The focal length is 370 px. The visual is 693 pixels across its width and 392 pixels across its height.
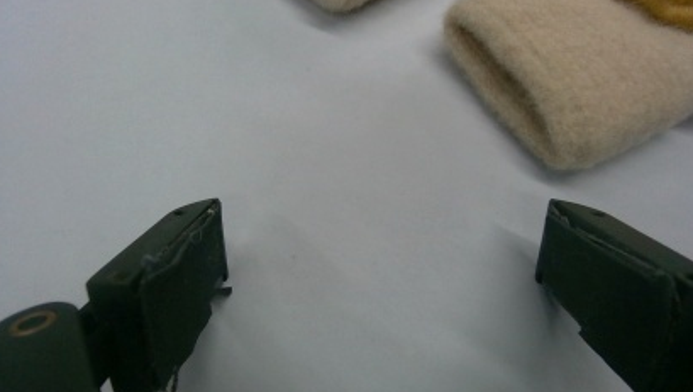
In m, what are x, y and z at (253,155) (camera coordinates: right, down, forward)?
(-0.031, -0.013, 0.121)

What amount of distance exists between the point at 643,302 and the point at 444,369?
4.8 centimetres

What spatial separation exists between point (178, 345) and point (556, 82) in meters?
0.12

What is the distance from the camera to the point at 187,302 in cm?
7.1

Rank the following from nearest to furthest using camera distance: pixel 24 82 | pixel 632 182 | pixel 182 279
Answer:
pixel 182 279, pixel 632 182, pixel 24 82

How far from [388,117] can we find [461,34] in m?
0.04

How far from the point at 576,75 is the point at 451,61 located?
0.05 meters

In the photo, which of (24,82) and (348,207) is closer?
(348,207)

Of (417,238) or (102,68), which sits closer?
(417,238)

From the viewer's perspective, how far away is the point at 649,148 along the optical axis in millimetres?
121

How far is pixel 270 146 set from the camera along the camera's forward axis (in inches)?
4.83

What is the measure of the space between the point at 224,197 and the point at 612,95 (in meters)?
0.12

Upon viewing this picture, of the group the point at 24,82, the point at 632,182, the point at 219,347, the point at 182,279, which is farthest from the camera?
the point at 24,82

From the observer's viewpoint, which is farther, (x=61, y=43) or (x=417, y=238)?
(x=61, y=43)

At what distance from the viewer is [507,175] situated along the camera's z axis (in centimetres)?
11.7

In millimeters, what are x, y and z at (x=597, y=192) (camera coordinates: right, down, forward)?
(78, -1, 114)

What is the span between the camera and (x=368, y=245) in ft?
0.35

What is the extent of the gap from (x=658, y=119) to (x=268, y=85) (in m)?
0.12

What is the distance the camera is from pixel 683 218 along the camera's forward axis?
0.11m

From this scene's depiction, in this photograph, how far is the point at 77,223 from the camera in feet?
0.37

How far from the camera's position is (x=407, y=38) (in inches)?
5.76

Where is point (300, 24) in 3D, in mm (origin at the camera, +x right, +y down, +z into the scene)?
(-19, -70, 150)

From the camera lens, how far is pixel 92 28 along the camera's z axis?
5.98 inches
